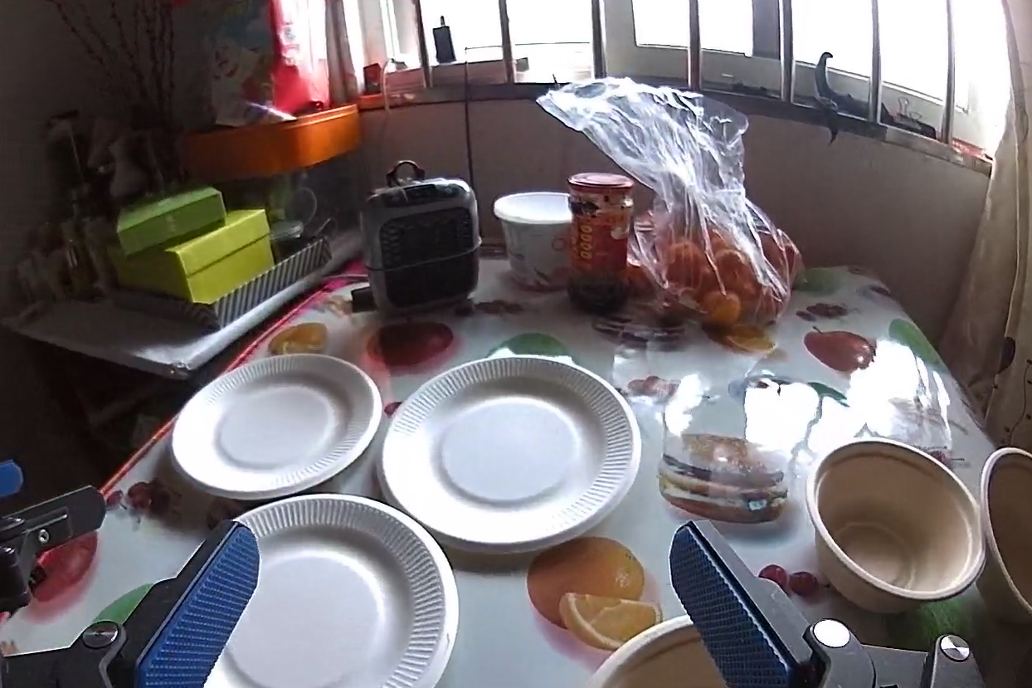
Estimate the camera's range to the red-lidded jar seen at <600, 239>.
about 18.5 inches
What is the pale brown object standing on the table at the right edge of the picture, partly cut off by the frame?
It is a pale brown bowl.
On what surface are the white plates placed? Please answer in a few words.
A table with a fruit-patterned covering
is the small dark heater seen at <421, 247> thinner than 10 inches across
yes
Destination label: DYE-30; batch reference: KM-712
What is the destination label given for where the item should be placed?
The destination label is DYE-30.
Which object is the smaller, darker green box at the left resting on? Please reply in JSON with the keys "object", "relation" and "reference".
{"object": "smaller green box", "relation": "on", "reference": "yellow-green box"}
